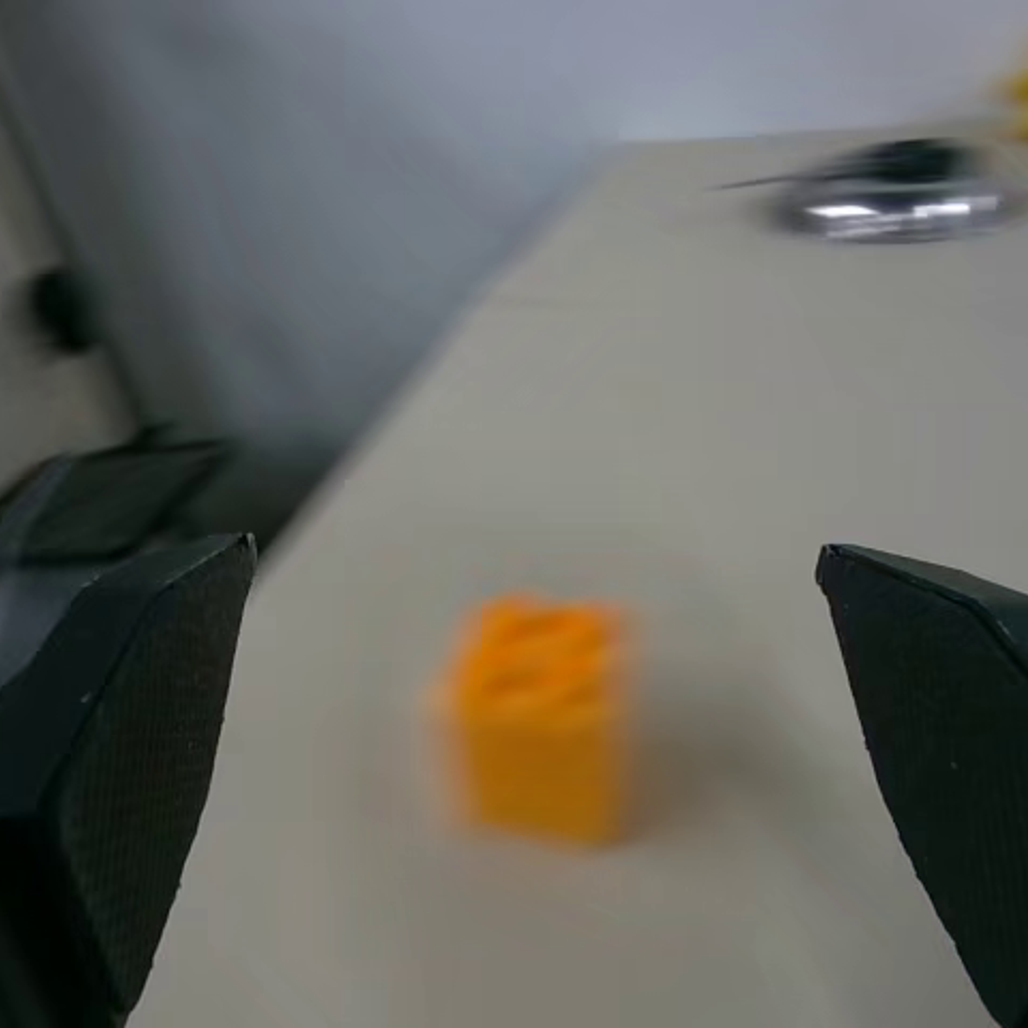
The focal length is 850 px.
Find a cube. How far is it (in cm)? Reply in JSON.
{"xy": [536, 718], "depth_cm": 15.7}
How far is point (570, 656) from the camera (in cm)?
16.6
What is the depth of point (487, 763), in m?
0.164
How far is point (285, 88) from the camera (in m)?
0.840
